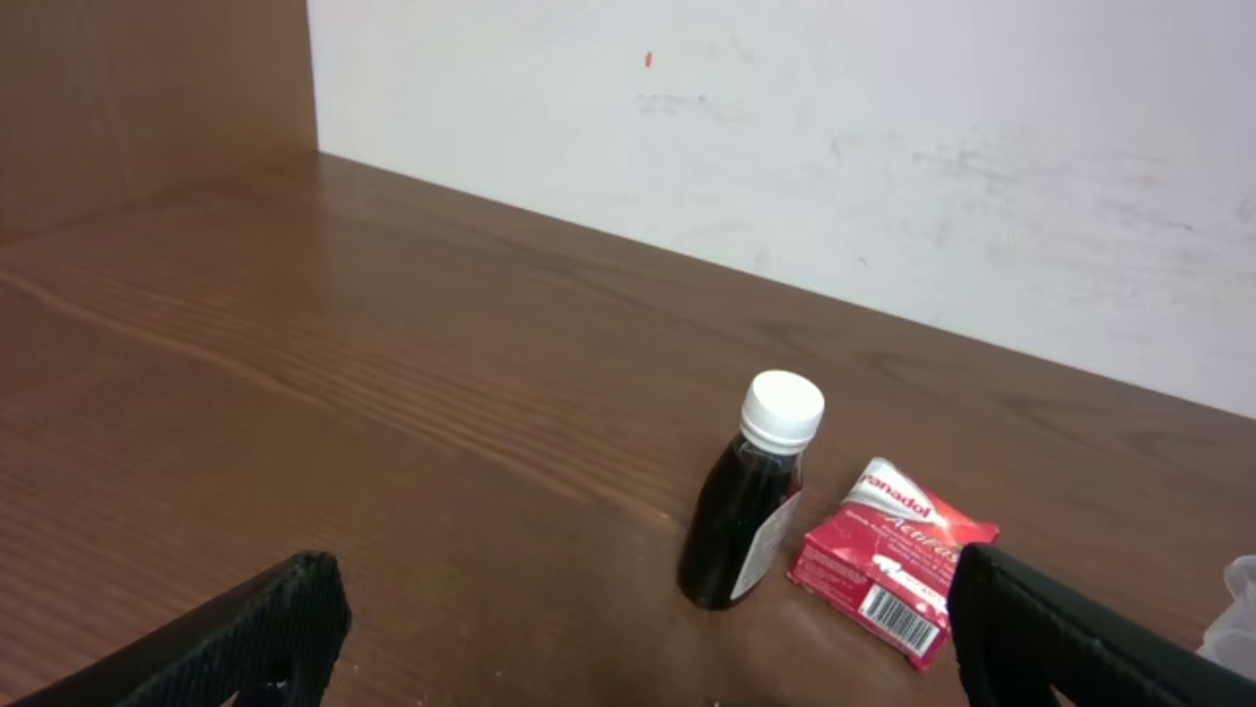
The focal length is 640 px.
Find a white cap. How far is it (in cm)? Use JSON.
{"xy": [782, 411], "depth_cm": 24.0}
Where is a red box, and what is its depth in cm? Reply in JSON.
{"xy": [878, 556], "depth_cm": 28.8}
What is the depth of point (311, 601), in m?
0.086
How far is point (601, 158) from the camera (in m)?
0.604
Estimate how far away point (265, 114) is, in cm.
61.8
